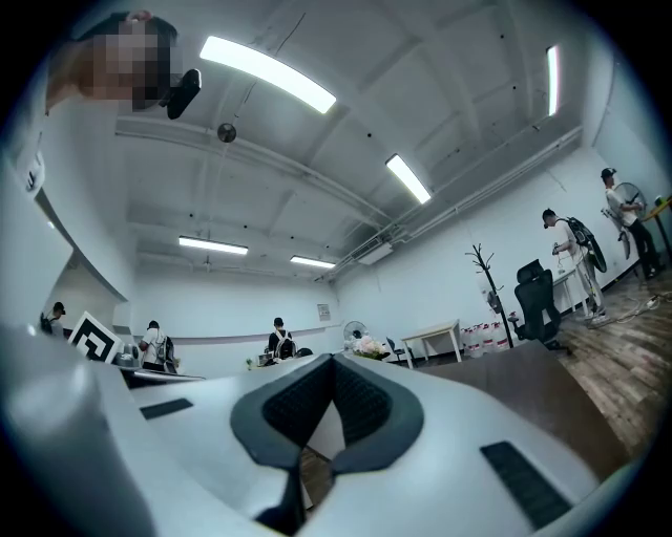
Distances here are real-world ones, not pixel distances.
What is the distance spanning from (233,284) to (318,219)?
2.47 m

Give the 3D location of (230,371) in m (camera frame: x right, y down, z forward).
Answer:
(-2.157, 1.978, 2.610)

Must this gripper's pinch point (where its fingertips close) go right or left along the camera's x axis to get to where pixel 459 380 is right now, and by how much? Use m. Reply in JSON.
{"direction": "right", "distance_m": 0.524}

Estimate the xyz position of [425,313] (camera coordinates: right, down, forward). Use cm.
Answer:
(194.0, 82.3, 314.0)

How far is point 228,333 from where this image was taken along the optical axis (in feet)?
9.56

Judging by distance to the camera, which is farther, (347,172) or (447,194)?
(447,194)

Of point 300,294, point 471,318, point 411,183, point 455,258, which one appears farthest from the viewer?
point 300,294

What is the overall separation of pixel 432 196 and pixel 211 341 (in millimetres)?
4944

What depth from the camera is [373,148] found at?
2.10 m

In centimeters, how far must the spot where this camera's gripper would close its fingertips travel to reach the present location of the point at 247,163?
251.9

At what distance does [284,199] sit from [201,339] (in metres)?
3.16

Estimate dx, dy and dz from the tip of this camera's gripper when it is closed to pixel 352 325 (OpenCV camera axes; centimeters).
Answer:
(46.2, 137.4, 425.5)

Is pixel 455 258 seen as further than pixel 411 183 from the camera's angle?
Yes

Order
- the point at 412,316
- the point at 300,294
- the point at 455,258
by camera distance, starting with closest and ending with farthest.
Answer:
the point at 455,258 < the point at 412,316 < the point at 300,294

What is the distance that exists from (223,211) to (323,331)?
152.79 inches

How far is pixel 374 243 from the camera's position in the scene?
3613 mm

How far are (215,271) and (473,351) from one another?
5380 mm

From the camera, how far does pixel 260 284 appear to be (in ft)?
12.51

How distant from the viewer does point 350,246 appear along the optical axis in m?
4.33

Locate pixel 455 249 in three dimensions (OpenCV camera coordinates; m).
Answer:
(2.441, -0.535, 2.806)

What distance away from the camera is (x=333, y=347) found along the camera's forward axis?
447.3 centimetres

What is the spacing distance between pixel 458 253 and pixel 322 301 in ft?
12.54

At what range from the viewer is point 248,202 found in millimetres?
2381

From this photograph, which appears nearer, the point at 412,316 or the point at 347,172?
the point at 347,172

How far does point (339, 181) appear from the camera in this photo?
2.56m

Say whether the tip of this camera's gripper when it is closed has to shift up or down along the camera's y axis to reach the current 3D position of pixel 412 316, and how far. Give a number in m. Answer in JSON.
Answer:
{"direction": "down", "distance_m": 0.884}

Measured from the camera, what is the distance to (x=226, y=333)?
9.449 ft
